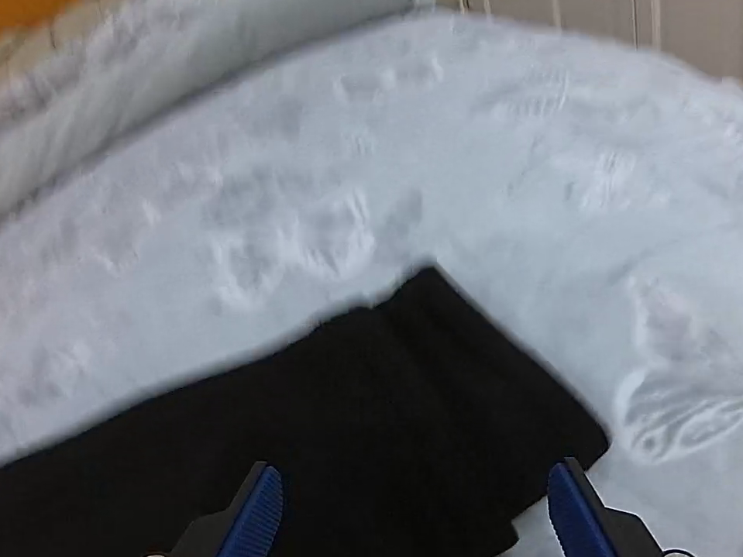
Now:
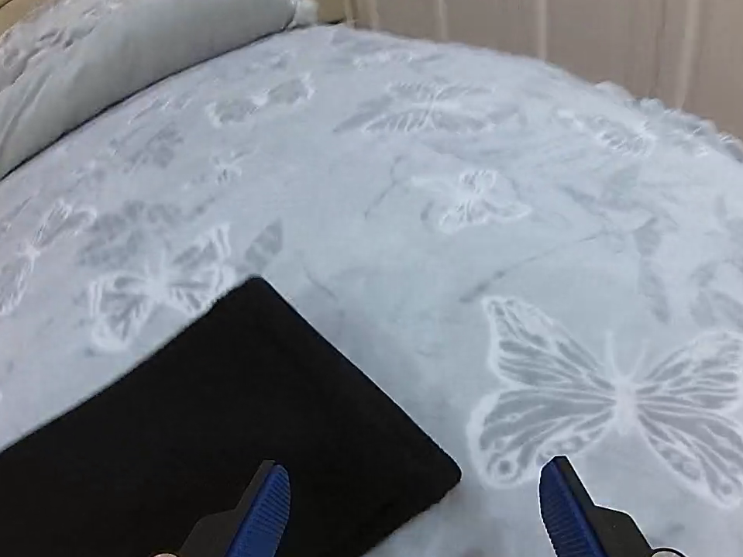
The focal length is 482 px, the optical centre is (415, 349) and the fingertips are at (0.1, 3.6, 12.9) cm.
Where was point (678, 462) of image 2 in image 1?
out of view
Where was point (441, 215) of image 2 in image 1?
[583, 196]
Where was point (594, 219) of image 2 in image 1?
[729, 210]
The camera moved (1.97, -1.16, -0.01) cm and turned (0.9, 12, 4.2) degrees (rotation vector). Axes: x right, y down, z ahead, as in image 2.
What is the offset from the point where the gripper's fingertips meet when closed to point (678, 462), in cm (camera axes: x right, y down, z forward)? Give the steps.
Same point in image 1: out of view, so can't triangulate
Estimated depth ~ 16.1 cm
Right of the camera ~ 10.1 cm
Down from the camera ~ 4.3 cm
From the fingertips = (right, down, depth) - fingertips = (10.1, 4.3, 16.1) - (0.1, 3.6, 12.9) = (10.0, 0.7, 3.2) cm
Between the fingers? no
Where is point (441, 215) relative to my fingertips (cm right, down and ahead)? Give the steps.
Same point in image 1: (583, 196)
Lens distortion: too large to triangulate
Estimated depth ~ 26.9 cm
Right of the camera ~ 1.5 cm
Down from the camera ~ -7.7 cm
From the fingertips = (right, down, depth) - fingertips = (1.5, -7.7, 26.9) - (0.1, 3.6, 12.9) = (1.4, -11.3, 14.0) cm
Between the fingers? no
